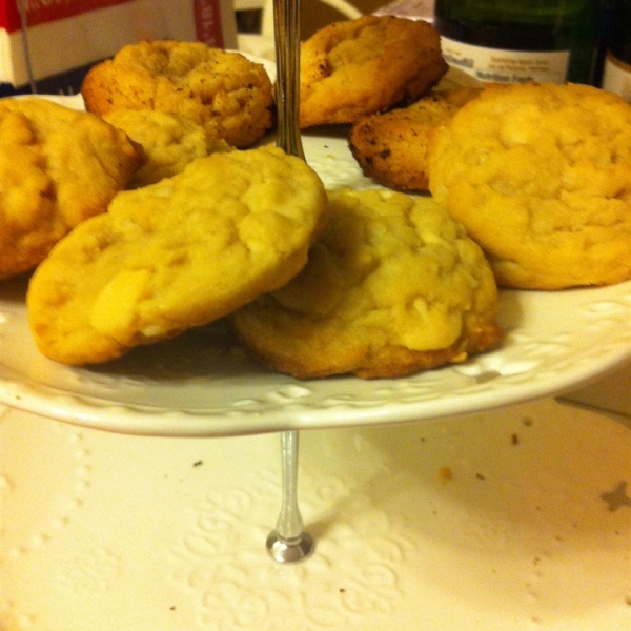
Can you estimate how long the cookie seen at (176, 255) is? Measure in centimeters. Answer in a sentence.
End to end, the cookie seen at (176, 255) spans about 7.3 centimeters.

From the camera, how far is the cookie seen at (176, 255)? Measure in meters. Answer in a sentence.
The cookie seen at (176, 255) is at a depth of 0.233 meters.

